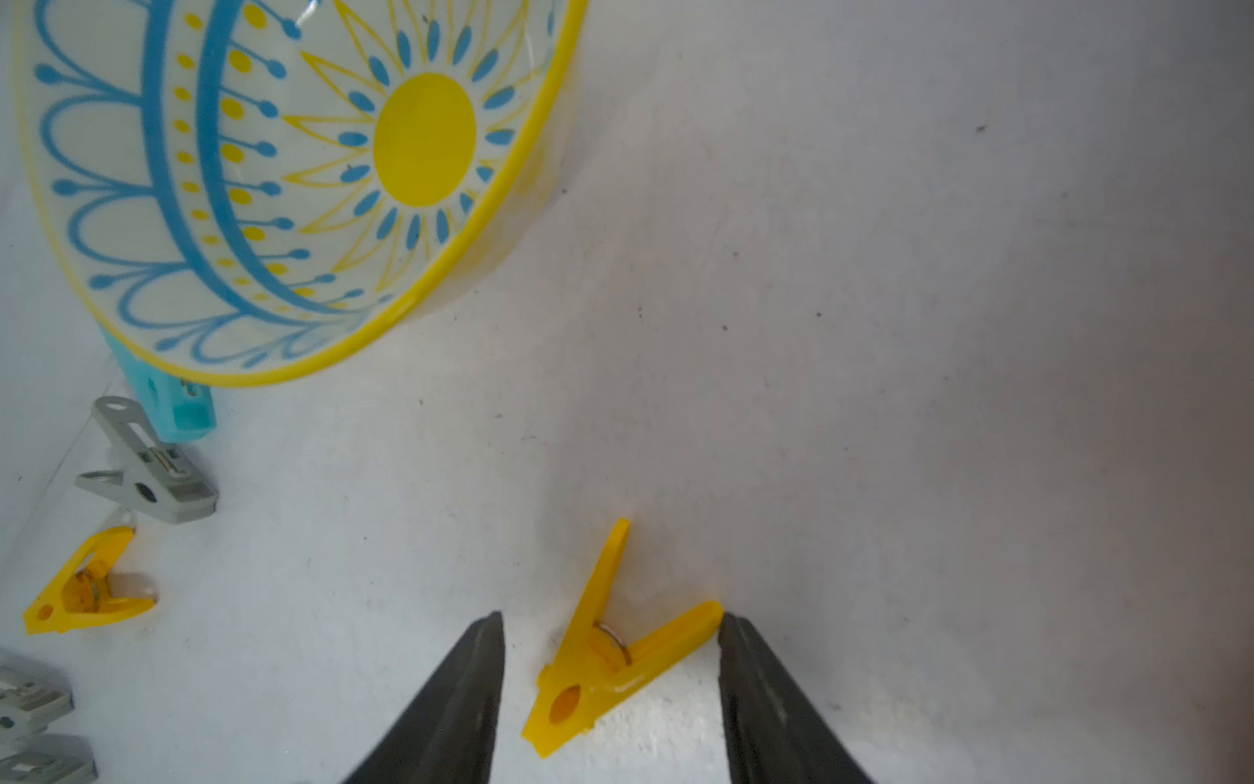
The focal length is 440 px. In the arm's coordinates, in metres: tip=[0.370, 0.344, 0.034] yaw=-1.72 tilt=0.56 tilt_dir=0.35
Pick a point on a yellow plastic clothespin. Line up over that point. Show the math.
Yellow plastic clothespin: at (598, 671)
Spot straight below the gripper: (635, 609)
Error right in the picture ≈ -0.006 m
Error up in the picture ≈ -0.011 m
Picture right, in the arm's axes = (cos(yaw), sin(yaw)) = (cos(-1.72), sin(-1.72)) = (-0.149, -0.989)
Picture up, in the arm's axes = (-sin(yaw), cos(yaw)) = (0.989, -0.149)
Move = error right × picture right + error up × picture up = -0.006 × (-0.149, -0.989) + (-0.011) × (0.989, -0.149) = (-0.010, 0.008) m
Target = tip + move = (0.370, 0.344) + (-0.010, 0.008) = (0.360, 0.352) m
Length of the move = √((-0.010)² + 0.008²) = 0.013 m
Already lined up (within 0.02 m)? 0.013 < 0.02, so yes
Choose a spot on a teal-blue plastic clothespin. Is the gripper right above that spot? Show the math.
Teal-blue plastic clothespin: at (176, 401)
Spot straight below the gripper: (635, 609)
Error right in the picture ≈ -0.156 m
Error up in the picture ≈ 0.047 m
Picture right, in the arm's axes = (cos(yaw), sin(yaw)) = (cos(-1.72), sin(-1.72)) = (-0.149, -0.989)
Picture up, in the arm's axes = (-sin(yaw), cos(yaw)) = (0.989, -0.149)
Move = error right × picture right + error up × picture up = -0.156 × (-0.149, -0.989) + 0.047 × (0.989, -0.149) = (0.070, 0.147) m
Target = tip + move = (0.370, 0.344) + (0.070, 0.147) = (0.440, 0.491) m
Length of the move = √(0.070² + 0.147²) = 0.163 m
Lined up (within 0.02 m)? 0.163 ≥ 0.02, so no
